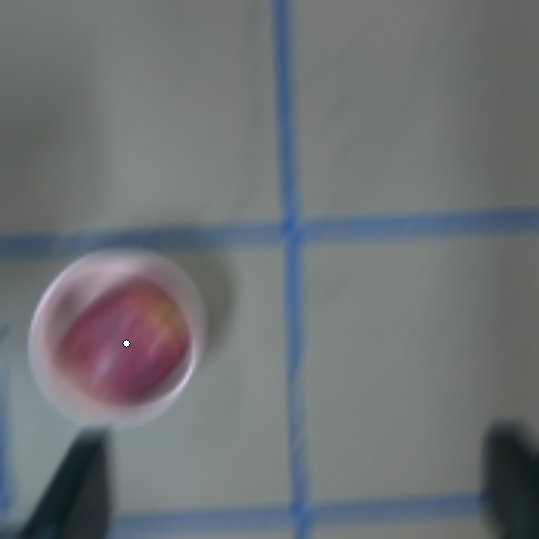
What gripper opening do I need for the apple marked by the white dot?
about 3.2 in

